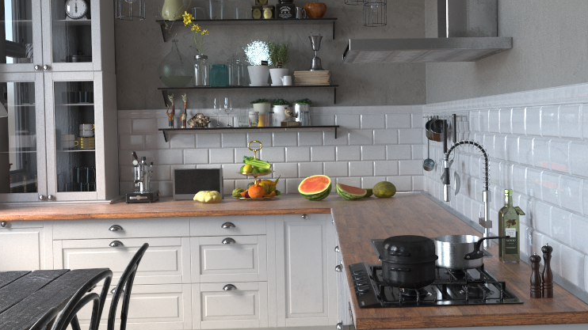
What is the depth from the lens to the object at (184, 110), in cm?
520.4
